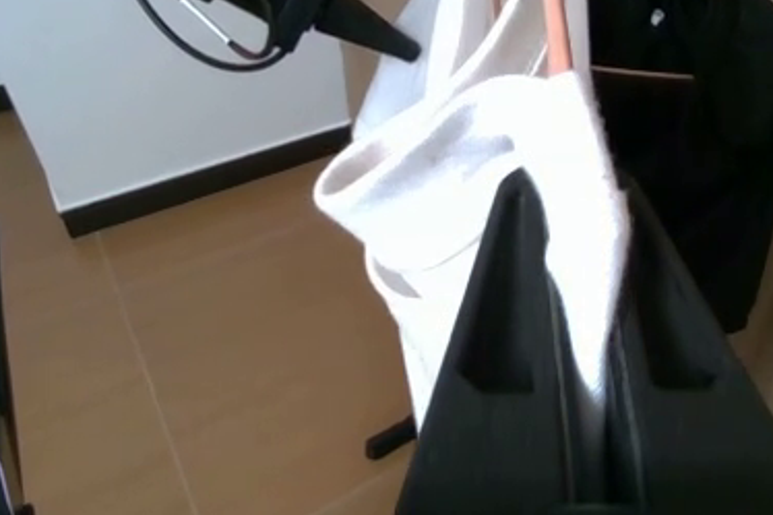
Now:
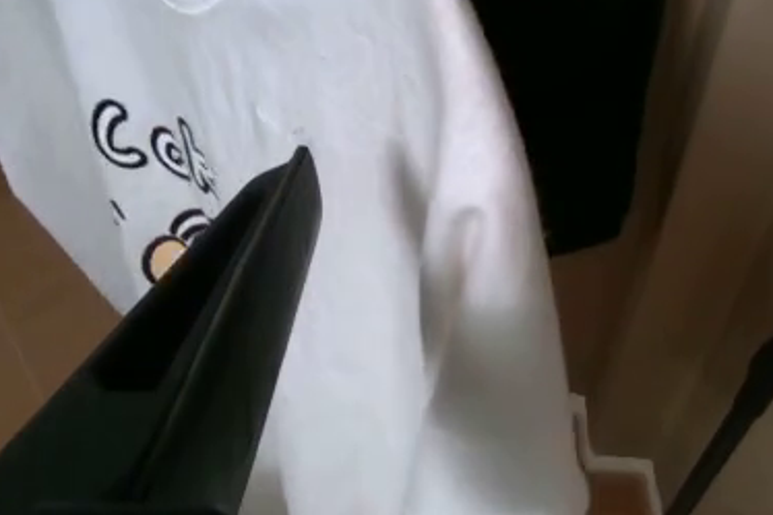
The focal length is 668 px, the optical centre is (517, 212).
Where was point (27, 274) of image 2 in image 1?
[168, 324]
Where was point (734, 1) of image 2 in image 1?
out of view
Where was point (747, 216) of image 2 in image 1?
out of view
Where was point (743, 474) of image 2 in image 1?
out of view
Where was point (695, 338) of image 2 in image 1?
out of view
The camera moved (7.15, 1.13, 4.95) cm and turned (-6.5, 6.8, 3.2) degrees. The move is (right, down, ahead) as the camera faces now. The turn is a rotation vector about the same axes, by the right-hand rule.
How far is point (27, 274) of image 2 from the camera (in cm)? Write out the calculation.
Match in image 1: (168, 324)
Lens distortion: too large to triangulate
Depth ≈ 141.9 cm
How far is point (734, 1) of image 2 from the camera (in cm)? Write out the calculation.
Match in image 1: out of view, so can't triangulate
Depth ≈ 68.0 cm
